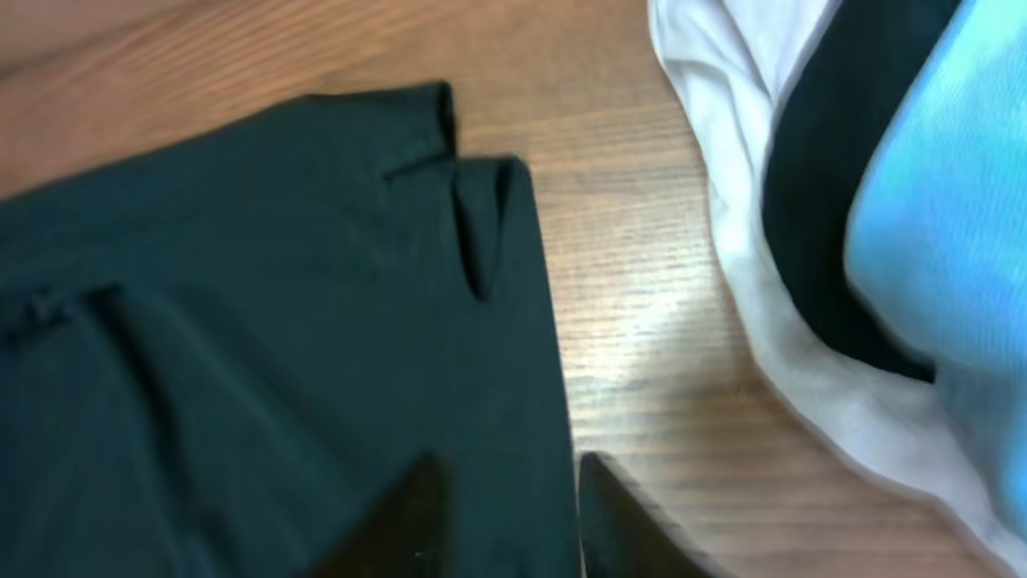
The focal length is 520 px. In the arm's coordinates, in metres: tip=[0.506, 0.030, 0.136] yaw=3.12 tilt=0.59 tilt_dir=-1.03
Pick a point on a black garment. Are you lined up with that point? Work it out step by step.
Black garment: at (860, 71)
Where the gripper would land: (618, 385)
Gap right in the picture ≈ 0.066 m
Gap up in the picture ≈ 0.080 m
Picture right, in the arm's axes = (cos(yaw), sin(yaw)) = (cos(3.12), sin(3.12)) = (-1.000, 0.022)
Picture up, in the arm's axes = (-sin(yaw), cos(yaw)) = (-0.022, -1.000)
Move = gap right · picture right + gap up · picture up = 0.066 · (-1.000, 0.022) + 0.080 · (-0.022, -1.000) = (-0.068, -0.079) m
New position = tip + move = (0.506, 0.030) + (-0.068, -0.079) = (0.438, -0.049) m
Length of the move = √((-0.068)² + (-0.079)²) = 0.104 m
Lined up (within 0.02 m)? 0.104 ≥ 0.02, so no
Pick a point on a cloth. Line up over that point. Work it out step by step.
Cloth: at (872, 408)
Where the gripper would land: (618, 385)
Gap right in the picture ≈ 0.080 m
Gap up in the picture ≈ 0.005 m (measured parallel to the ground, though from here the point appears below the landing spot)
Picture right, in the arm's axes = (cos(yaw), sin(yaw)) = (cos(3.12), sin(3.12)) = (-1.000, 0.022)
Picture up, in the arm's axes = (-sin(yaw), cos(yaw)) = (-0.022, -1.000)
Move = gap right · picture right + gap up · picture up = 0.080 · (-1.000, 0.022) + 0.005 · (-0.022, -1.000) = (-0.080, -0.003) m
New position = tip + move = (0.506, 0.030) + (-0.080, -0.003) = (0.426, 0.027) m
Length of the move = √((-0.080)² + (-0.003)²) = 0.080 m
Lined up already (within 0.02 m)? 0.080 ≥ 0.02, so no
